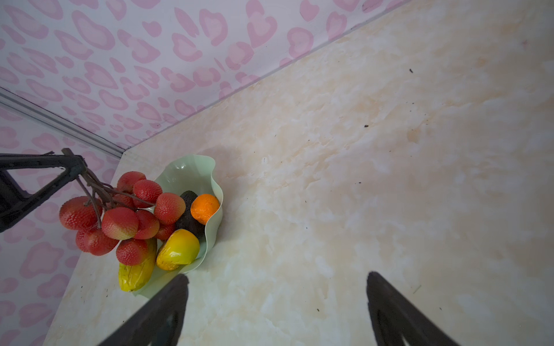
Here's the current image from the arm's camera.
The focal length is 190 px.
- What translation vector, in centimeters, points from the camera to the orange ball? Axes: x right, y up, z backward.
= [-11.0, -5.1, -30.5]
